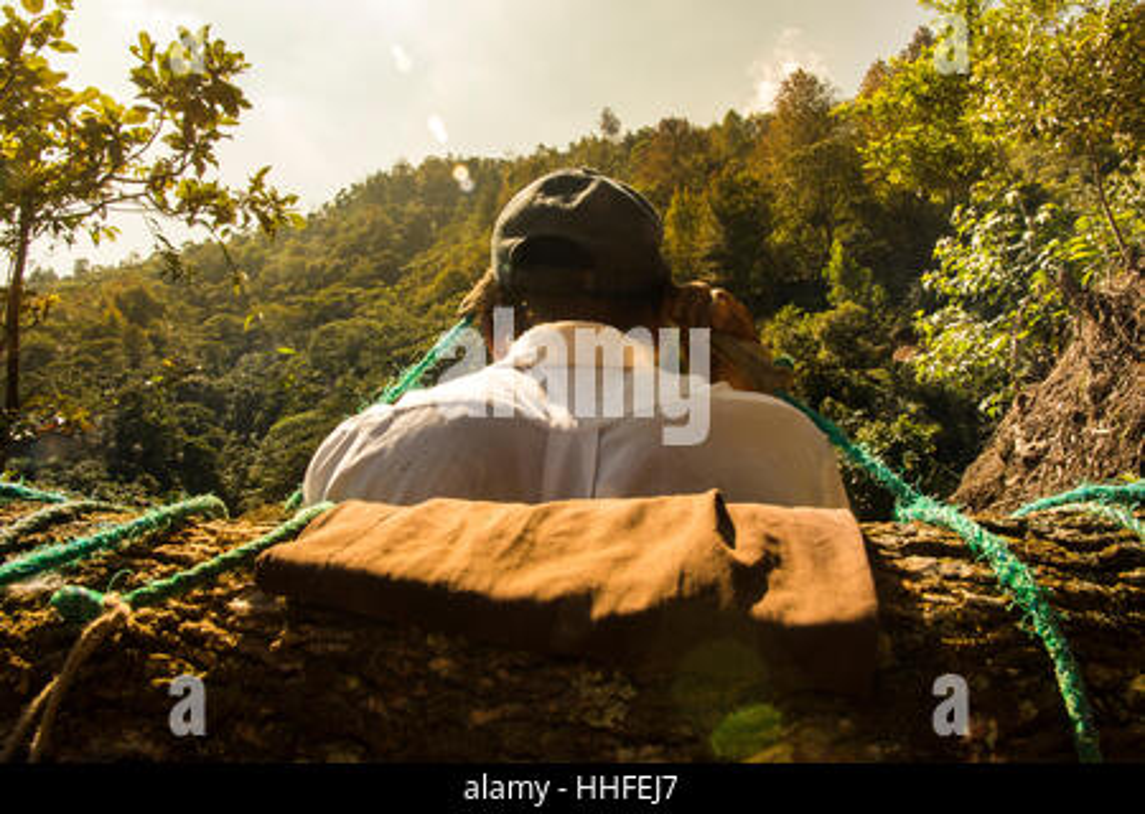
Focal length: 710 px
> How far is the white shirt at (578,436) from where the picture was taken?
About 62.2 cm from the camera.
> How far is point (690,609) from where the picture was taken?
About 33.8 cm from the camera.
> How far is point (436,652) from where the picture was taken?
About 37.7 cm from the camera.
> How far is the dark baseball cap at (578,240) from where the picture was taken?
About 83.6 cm from the camera.
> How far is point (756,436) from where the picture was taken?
About 60.9 cm from the camera.
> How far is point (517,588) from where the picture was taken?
About 36.3 cm from the camera.
